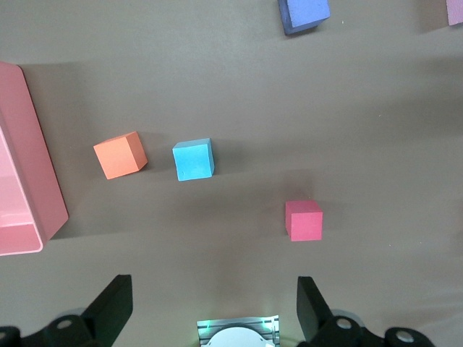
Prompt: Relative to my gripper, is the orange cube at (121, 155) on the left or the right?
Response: Left, judging by the image.

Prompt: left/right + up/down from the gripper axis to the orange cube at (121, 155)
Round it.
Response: Move the gripper 0.18 m left and 0.07 m up.

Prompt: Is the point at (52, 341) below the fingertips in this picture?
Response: Yes.

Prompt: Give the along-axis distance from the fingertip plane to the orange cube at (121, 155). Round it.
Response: The orange cube at (121, 155) is 0.32 m ahead.

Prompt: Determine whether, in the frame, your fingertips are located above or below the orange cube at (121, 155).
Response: In the frame, the fingertips are below the orange cube at (121, 155).

